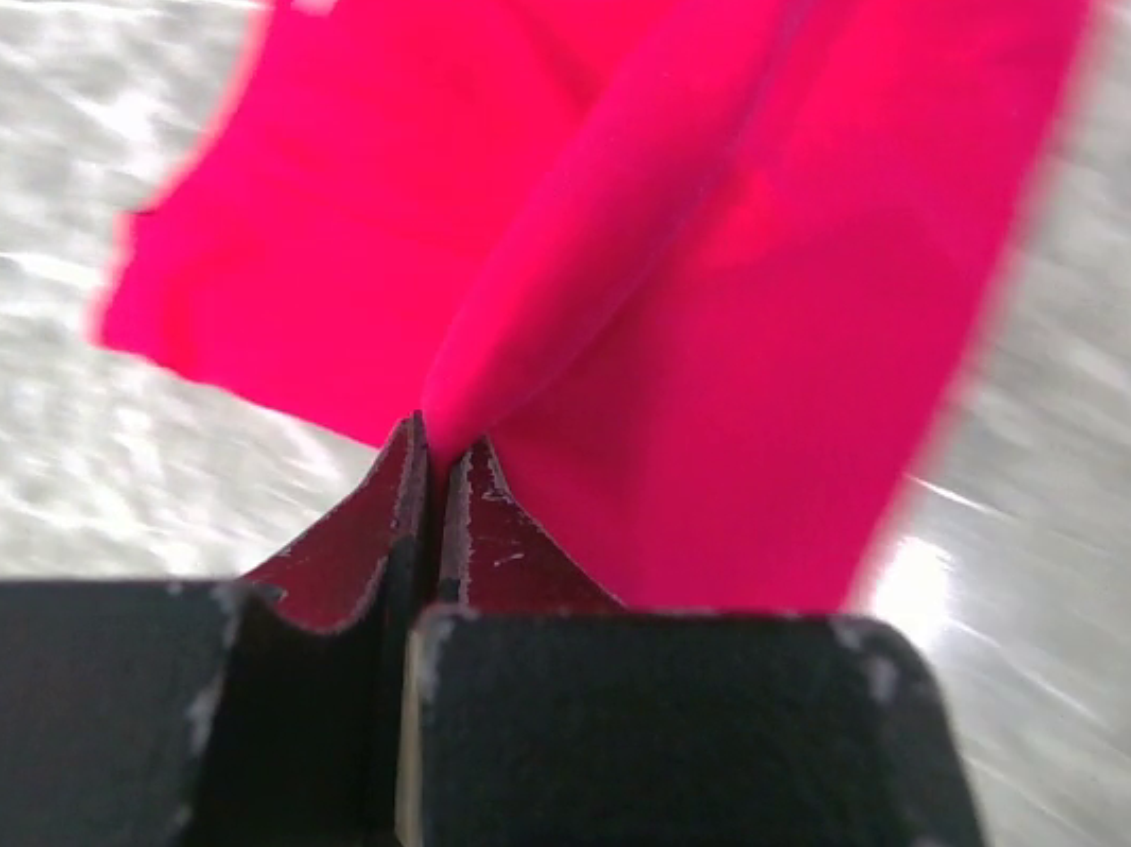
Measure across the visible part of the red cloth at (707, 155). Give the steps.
Physical size ≈ 24.1 cm
Opposite edges: (277, 6), (1000, 257)
Apparent size = √((1000 − 277)² + (257 − 6)²) = 765 px
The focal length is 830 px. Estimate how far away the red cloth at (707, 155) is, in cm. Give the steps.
Distance from the camera = focal length × physical size / apparent size = 830 × 24.1 / 765 = 26.1 cm
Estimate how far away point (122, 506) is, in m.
0.301
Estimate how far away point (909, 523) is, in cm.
23.6
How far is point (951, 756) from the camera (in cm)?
3.1
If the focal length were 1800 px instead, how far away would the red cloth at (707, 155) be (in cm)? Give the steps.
Distance from the camera = focal length × physical size / apparent size = 1800 × 24.1 / 765 = 56.7 cm
